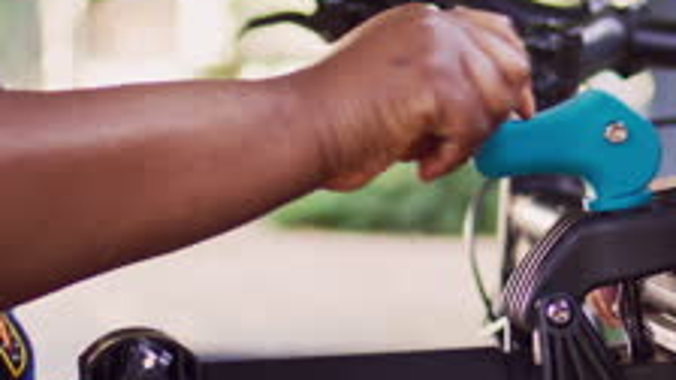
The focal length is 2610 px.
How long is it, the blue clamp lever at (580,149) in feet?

0.3 ft, roughly.

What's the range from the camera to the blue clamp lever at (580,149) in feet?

4.5 ft.

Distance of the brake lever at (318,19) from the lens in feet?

Estimated at 6.0 ft.

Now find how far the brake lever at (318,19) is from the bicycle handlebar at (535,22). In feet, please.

They're about 0.5 ft apart.

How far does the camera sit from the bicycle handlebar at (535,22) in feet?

The bicycle handlebar at (535,22) sits about 5.8 ft away.

